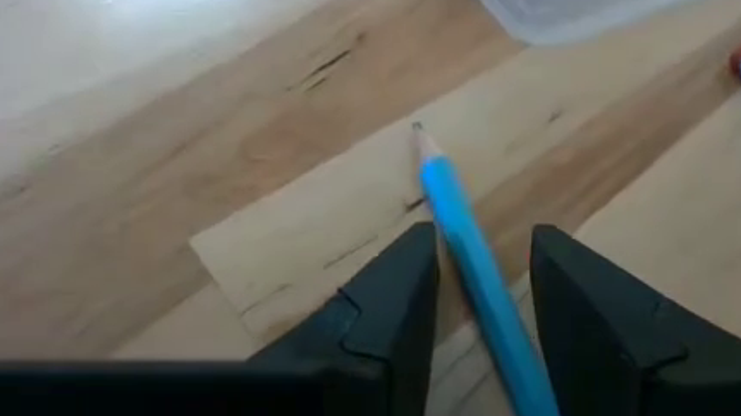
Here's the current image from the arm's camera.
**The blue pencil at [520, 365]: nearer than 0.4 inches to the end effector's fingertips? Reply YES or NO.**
NO

